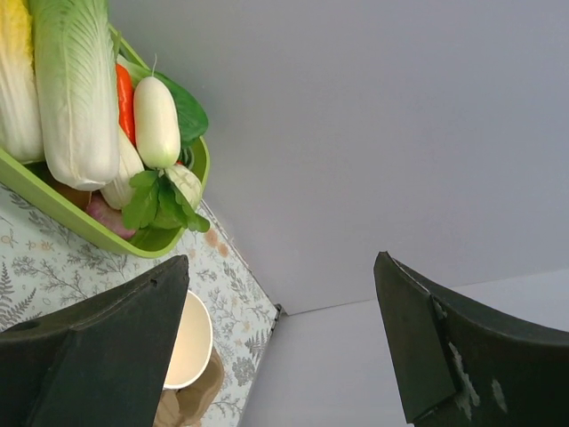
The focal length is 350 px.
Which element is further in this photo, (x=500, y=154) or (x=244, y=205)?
(x=244, y=205)

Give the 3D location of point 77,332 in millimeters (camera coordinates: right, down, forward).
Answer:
(-42, 23, 70)

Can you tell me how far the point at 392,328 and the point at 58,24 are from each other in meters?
0.442

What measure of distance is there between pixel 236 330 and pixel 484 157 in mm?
532

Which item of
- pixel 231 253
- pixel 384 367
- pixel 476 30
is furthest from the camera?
pixel 231 253

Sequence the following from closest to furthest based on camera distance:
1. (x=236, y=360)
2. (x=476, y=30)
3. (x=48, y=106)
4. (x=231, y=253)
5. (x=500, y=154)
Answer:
(x=48, y=106), (x=476, y=30), (x=500, y=154), (x=236, y=360), (x=231, y=253)

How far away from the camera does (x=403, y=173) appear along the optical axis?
58.7cm

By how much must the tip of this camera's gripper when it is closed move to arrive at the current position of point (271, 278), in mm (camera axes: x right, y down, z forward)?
(-29, 122, 653)

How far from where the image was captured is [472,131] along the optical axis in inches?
20.63

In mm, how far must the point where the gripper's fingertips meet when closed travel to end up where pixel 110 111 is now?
328

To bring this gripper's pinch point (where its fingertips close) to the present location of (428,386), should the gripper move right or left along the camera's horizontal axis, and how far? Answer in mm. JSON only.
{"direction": "right", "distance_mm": 40}

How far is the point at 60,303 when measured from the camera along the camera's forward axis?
16.51 inches

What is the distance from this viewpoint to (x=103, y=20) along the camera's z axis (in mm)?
400

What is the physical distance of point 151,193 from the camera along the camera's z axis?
0.443 meters

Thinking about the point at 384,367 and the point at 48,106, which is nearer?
the point at 48,106

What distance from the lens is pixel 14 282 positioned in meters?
0.386

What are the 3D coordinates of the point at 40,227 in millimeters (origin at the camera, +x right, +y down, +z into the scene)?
(-300, 12, 425)

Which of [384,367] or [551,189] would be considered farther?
[384,367]

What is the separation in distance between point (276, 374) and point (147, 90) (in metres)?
0.580

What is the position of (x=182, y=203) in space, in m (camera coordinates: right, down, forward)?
(-0.133, -0.018, 0.454)

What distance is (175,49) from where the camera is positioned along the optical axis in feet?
1.831

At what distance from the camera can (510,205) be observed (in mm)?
573

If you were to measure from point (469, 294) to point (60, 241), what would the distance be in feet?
2.237

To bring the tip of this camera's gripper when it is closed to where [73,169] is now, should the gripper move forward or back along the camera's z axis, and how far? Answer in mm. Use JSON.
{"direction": "forward", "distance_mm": 205}

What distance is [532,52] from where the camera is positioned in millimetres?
454

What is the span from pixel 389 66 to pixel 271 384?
2.023 ft

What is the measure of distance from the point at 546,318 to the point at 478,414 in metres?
0.618
